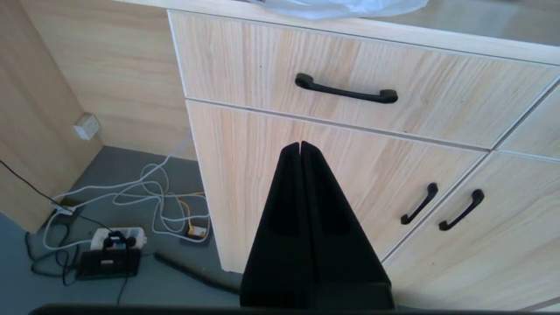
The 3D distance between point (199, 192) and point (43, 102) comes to sixty-two centimetres.
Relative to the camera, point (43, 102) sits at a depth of ninety-nine centimetres.
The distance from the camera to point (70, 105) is one hundred nine centimetres.
